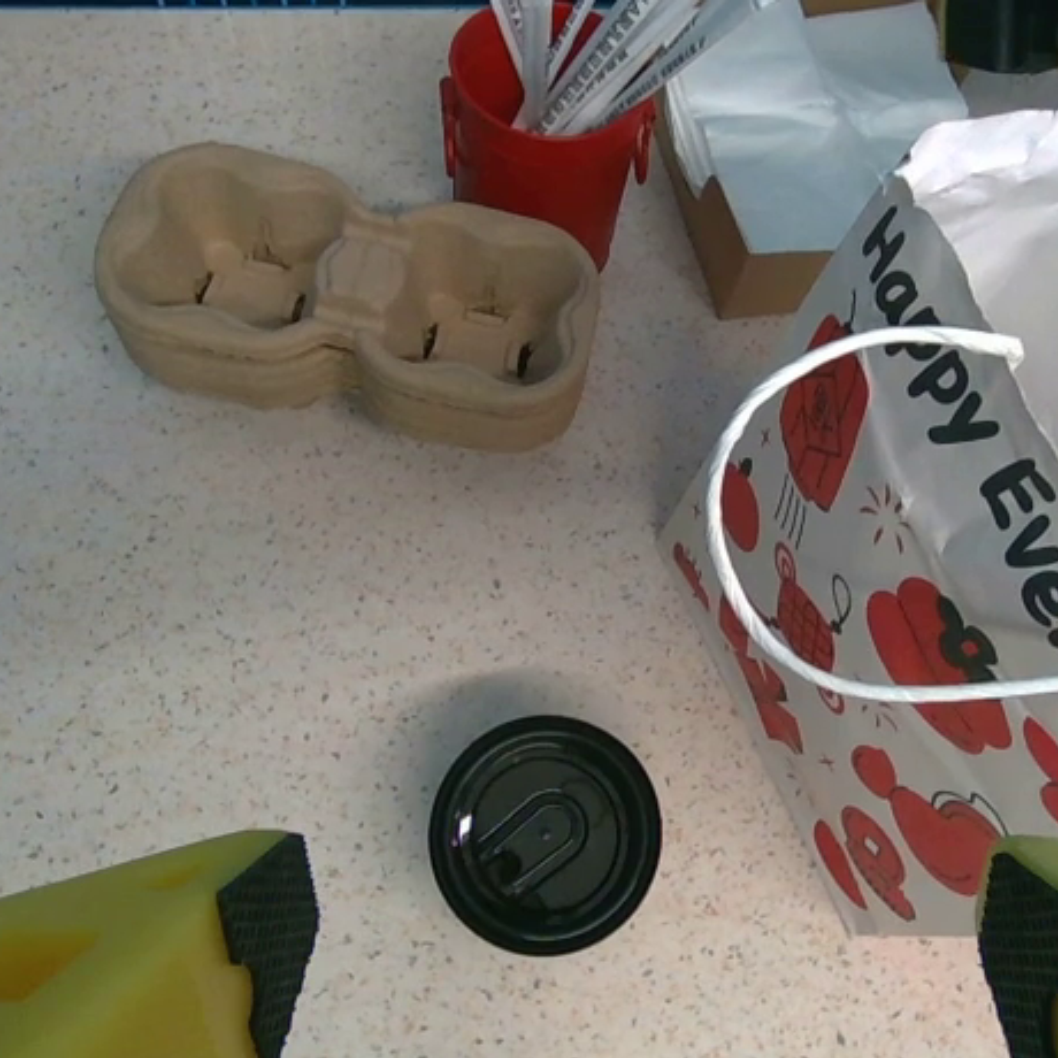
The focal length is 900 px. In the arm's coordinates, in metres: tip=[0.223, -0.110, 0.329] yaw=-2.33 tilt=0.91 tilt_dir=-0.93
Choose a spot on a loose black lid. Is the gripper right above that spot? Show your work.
Loose black lid: at (548, 836)
Going straight down, the gripper lands at: (492, 931)
Gap right in the image ≈ 0.021 m
Gap up in the image ≈ 0.036 m
Image right, in the arm's axes = (cos(yaw), sin(yaw)) = (cos(-2.33), sin(-2.33)) = (-0.688, -0.725)
Image up, in the arm's axes = (-sin(yaw), cos(yaw)) = (0.725, -0.688)
Move = gap right × image right + gap up × image up = 0.021 × (-0.688, -0.725) + 0.036 × (0.725, -0.688) = (0.012, -0.040) m
New position = tip + move = (0.223, -0.110) + (0.012, -0.040) = (0.235, -0.150) m
Distance to move = √(0.012² + (-0.040)²) = 0.042 m
Lined up (within 0.02 m)? 0.042 ≥ 0.02, so no
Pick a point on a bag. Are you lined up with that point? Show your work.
Bag: at (1043, 530)
Going straight down, the gripper lands at: (492, 931)
Gap right in the image ≈ 0.111 m
Gap up in the image ≈ 0.085 m
Image right, in the arm's axes = (cos(yaw), sin(yaw)) = (cos(-2.33), sin(-2.33)) = (-0.688, -0.725)
Image up, in the arm's axes = (-sin(yaw), cos(yaw)) = (0.725, -0.688)
Move = gap right × image right + gap up × image up = 0.111 × (-0.688, -0.725) + 0.085 × (0.725, -0.688) = (-0.015, -0.139) m
New position = tip + move = (0.223, -0.110) + (-0.015, -0.139) = (0.208, -0.249) m
Distance to move = √((-0.015)² + (-0.139)²) = 0.140 m
Lined up (within 0.02 m)? 0.140 ≥ 0.02, so no
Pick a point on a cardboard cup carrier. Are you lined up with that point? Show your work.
Cardboard cup carrier: at (341, 286)
Going straight down, the gripper lands at: (492, 931)
Gap right in the image ≈ -0.084 m
Gap up in the image ≈ 0.258 m
Image right, in the arm's axes = (cos(yaw), sin(yaw)) = (cos(-2.33), sin(-2.33)) = (-0.688, -0.725)
Image up, in the arm's axes = (-sin(yaw), cos(yaw)) = (0.725, -0.688)
Move = gap right × image right + gap up × image up = -0.084 × (-0.688, -0.725) + 0.258 × (0.725, -0.688) = (0.245, -0.117) m
New position = tip + move = (0.223, -0.110) + (0.245, -0.117) = (0.468, -0.227) m
Distance to move = √(0.245² + (-0.117)²) = 0.272 m
Lined up (within 0.02 m)? 0.272 ≥ 0.02, so no
